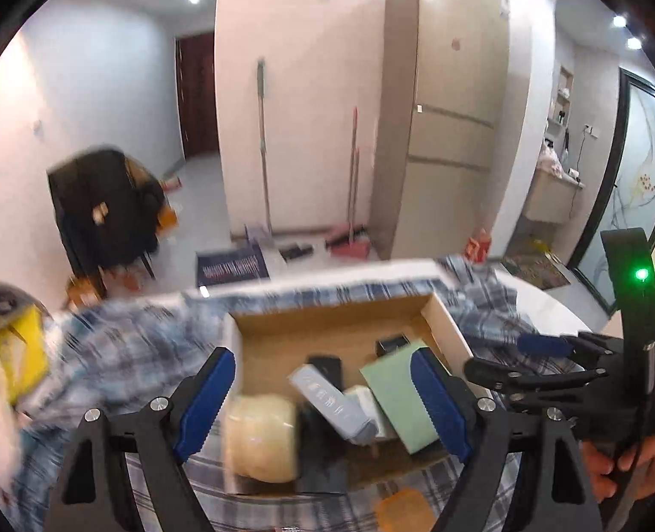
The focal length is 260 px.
| distance camera to pixel (356, 103) | 1.31 m |
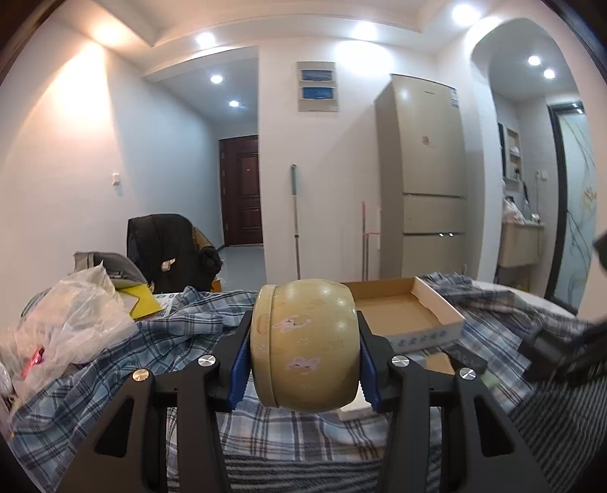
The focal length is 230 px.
| distance camera to pixel (473, 148) | 1.34 m |
